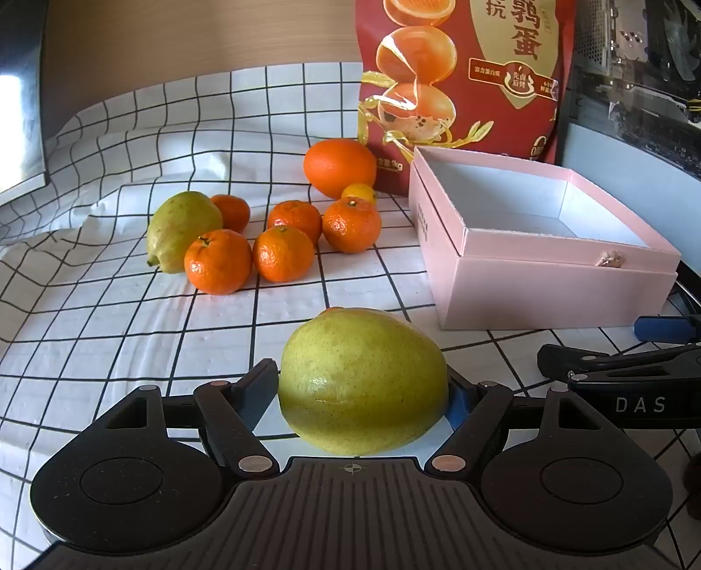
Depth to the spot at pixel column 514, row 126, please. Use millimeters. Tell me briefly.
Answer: 295 millimeters.
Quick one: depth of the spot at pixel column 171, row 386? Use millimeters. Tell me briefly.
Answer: 153 millimeters from the camera.
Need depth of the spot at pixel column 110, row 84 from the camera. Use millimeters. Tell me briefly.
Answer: That's 288 millimeters.
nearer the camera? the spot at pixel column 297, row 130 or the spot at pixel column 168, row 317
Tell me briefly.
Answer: It looks like the spot at pixel column 168, row 317 is nearer.
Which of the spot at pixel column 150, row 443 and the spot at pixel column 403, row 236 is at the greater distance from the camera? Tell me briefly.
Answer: The spot at pixel column 403, row 236 is further.
